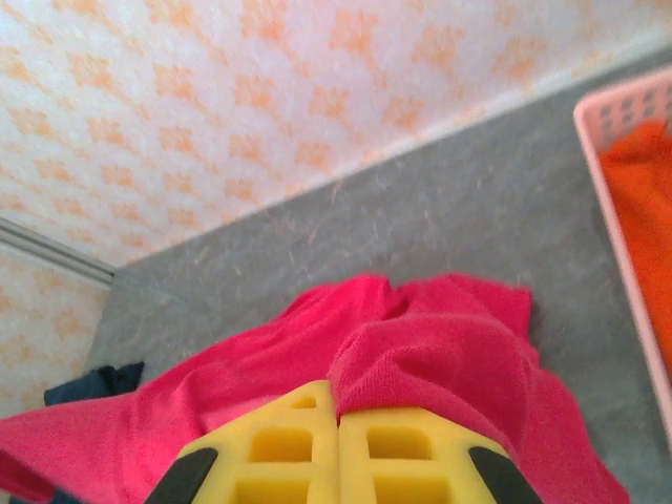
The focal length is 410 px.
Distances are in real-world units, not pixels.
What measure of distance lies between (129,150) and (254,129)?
19.2 centimetres

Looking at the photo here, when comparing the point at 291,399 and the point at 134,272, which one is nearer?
the point at 291,399

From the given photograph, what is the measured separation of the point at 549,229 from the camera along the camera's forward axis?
0.388 metres

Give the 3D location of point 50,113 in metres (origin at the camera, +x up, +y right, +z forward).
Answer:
(0.176, -0.377, 0.530)

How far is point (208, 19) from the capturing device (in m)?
0.425

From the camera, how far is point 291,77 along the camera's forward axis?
1.580 feet

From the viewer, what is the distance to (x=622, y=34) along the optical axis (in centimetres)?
42.9

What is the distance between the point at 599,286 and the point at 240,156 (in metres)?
0.470

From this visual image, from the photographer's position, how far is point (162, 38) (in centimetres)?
44.2

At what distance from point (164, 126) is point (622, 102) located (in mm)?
513

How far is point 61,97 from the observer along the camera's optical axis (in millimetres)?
509

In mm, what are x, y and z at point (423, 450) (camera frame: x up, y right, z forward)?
(-35, 14, 70)

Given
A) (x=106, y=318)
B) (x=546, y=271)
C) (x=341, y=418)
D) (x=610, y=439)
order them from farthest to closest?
(x=106, y=318), (x=546, y=271), (x=610, y=439), (x=341, y=418)

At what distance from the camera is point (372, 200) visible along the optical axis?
533 millimetres

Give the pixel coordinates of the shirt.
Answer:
[441,352]

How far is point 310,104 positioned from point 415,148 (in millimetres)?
145

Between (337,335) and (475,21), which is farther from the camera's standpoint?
(475,21)

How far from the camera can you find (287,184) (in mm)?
635
